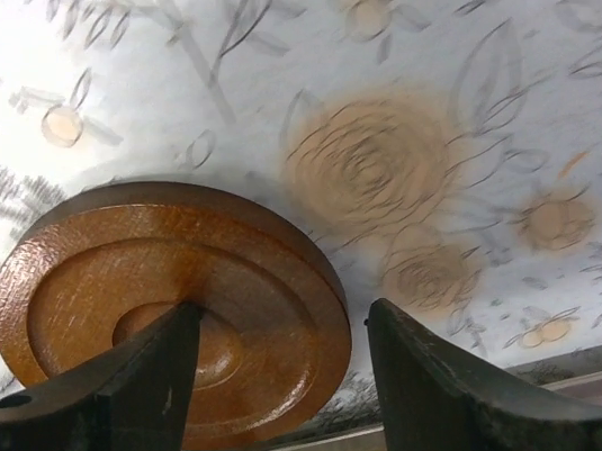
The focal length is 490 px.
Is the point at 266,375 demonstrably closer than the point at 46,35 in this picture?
No

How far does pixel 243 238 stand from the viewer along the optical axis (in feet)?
0.414

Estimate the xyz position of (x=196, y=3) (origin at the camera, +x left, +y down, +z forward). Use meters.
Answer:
(0.022, -0.046, 0.103)

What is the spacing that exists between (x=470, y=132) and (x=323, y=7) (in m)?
0.047

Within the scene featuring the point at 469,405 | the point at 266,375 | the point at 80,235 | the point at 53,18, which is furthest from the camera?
the point at 266,375

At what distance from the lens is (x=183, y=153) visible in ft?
0.402

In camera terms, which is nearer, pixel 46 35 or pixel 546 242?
pixel 46 35

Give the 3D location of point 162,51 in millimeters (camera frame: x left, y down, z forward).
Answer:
(31, -38, 108)

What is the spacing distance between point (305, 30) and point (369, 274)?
7.2 centimetres

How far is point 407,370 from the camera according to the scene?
100mm

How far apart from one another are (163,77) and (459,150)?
7.4 centimetres

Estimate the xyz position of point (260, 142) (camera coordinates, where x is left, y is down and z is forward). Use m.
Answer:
(0.010, -0.020, 0.121)

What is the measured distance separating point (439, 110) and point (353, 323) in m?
0.073

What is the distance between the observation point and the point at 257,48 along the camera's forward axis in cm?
10.9

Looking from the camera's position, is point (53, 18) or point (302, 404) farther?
point (302, 404)

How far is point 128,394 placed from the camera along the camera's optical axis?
8.2 cm

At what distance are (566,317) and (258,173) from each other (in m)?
0.112

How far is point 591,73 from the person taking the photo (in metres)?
0.114

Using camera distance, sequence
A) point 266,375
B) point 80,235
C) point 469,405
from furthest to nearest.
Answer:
point 266,375 → point 80,235 → point 469,405

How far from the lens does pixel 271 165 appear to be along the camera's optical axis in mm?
125

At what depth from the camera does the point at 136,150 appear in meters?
0.121

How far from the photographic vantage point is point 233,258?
130 millimetres

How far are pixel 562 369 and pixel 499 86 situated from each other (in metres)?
0.113
